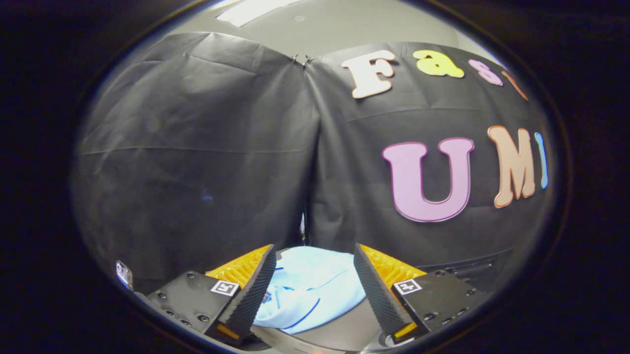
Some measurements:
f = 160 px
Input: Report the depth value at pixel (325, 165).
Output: approx. 0.634 m
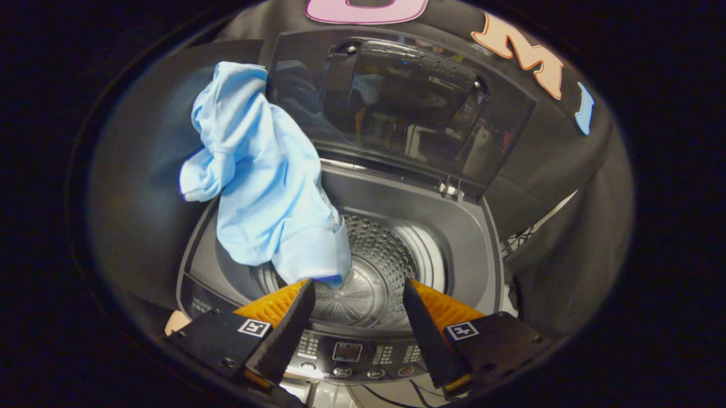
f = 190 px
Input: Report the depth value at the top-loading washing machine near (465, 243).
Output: approx. 0.244 m
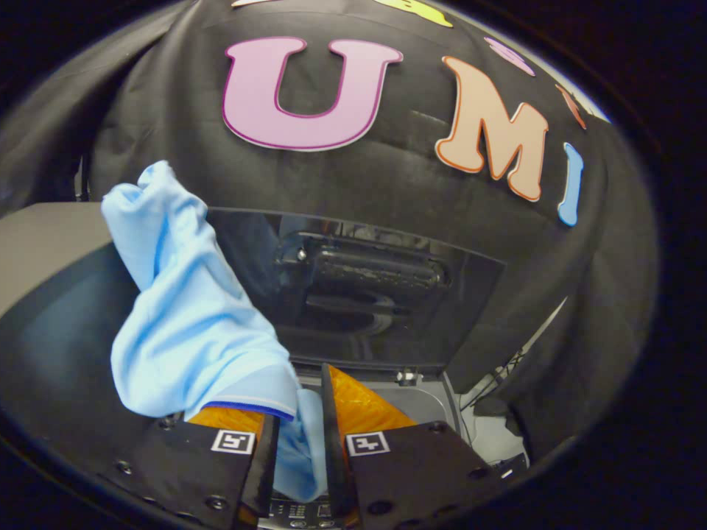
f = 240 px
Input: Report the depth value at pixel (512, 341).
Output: approx. 0.645 m
